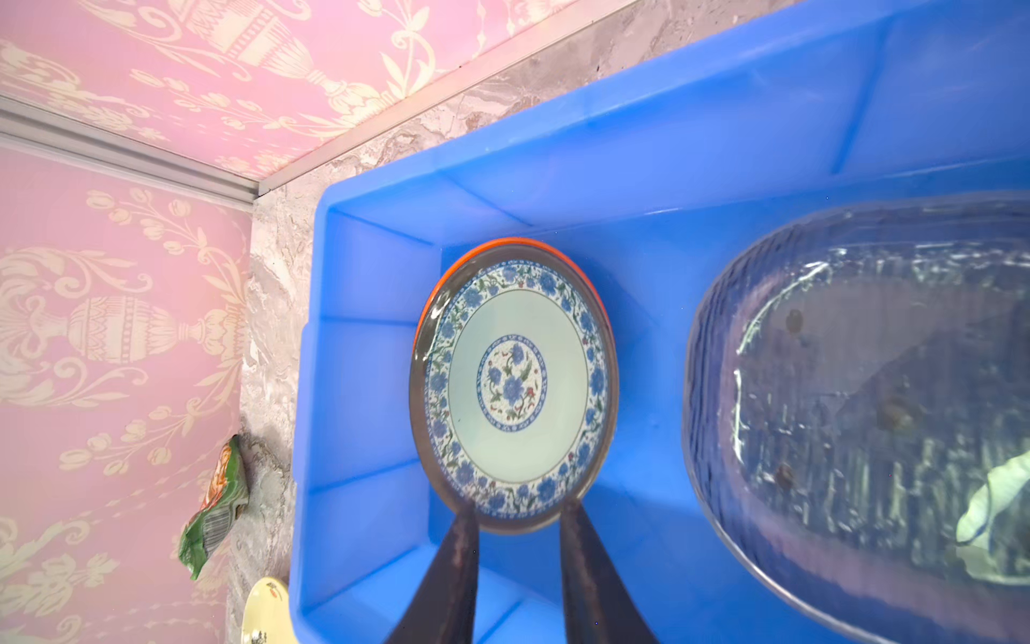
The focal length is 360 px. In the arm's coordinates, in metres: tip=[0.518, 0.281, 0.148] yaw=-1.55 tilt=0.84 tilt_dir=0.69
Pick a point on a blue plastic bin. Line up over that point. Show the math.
Blue plastic bin: pixel (838, 103)
Going straight down, the gripper lands at: (643, 444)
Offset right in the picture ≈ 0.083 m
Offset up in the picture ≈ 0.109 m
Picture right, in the arm's axes = (cos(yaw), sin(yaw)) = (cos(-1.55), sin(-1.55)) = (0.021, -1.000)
Picture up, in the arm's axes = (-sin(yaw), cos(yaw)) = (1.000, 0.021)
Move = offset right × picture right + offset up × picture up = 0.083 × (0.021, -1.000) + 0.109 × (1.000, 0.021) = (0.111, -0.081) m
Target = tip + move = (0.518, 0.281) + (0.111, -0.081) = (0.629, 0.200) m
Distance to move = √(0.111² + (-0.081)²) = 0.137 m
Lined up already (within 0.02 m)? 0.137 ≥ 0.02, so no
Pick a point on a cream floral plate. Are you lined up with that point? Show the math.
Cream floral plate: pixel (513, 363)
Going straight down, the gripper lands at: (643, 444)
Offset right in the picture ≈ -0.068 m
Offset up in the picture ≈ 0.041 m
Picture right, in the arm's axes = (cos(yaw), sin(yaw)) = (cos(-1.55), sin(-1.55)) = (0.021, -1.000)
Picture up, in the arm's axes = (-sin(yaw), cos(yaw)) = (1.000, 0.021)
Move = offset right × picture right + offset up × picture up = -0.068 × (0.021, -1.000) + 0.041 × (1.000, 0.021) = (0.040, 0.069) m
Target = tip + move = (0.518, 0.281) + (0.040, 0.069) = (0.558, 0.350) m
Distance to move = √(0.040² + 0.069²) = 0.080 m
Lined up (within 0.02 m)? 0.080 ≥ 0.02, so no
